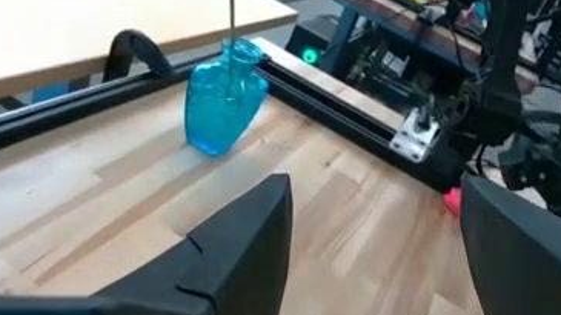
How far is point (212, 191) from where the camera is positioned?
1.732 ft

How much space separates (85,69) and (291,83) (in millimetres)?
292

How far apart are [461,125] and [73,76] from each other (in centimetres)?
50.1

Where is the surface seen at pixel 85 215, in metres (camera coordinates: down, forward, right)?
(0.048, 0.446, -0.163)

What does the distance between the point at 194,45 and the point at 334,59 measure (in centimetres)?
105.0

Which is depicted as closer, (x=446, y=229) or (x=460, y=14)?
(x=446, y=229)

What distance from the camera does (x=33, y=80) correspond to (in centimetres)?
60.2

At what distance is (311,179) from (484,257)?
515mm

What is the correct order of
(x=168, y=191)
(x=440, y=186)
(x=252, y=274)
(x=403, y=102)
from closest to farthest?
(x=252, y=274), (x=168, y=191), (x=440, y=186), (x=403, y=102)

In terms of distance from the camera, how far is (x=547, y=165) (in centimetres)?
48.6

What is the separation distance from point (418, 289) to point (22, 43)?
54.7 cm

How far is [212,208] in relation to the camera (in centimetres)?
50.6

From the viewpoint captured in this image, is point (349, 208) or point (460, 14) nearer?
point (349, 208)

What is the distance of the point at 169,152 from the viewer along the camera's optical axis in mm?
555

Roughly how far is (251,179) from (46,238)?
0.216m

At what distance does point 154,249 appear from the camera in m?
0.442

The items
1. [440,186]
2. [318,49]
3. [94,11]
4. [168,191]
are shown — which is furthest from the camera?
[318,49]

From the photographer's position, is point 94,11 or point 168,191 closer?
point 168,191

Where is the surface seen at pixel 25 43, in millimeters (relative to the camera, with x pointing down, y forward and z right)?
(-141, 638, -311)

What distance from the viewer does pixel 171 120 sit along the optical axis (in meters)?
0.605

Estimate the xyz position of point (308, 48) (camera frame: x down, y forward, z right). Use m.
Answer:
(-0.494, 2.220, 0.129)

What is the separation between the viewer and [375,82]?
2606mm

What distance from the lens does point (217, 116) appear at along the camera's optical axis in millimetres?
547
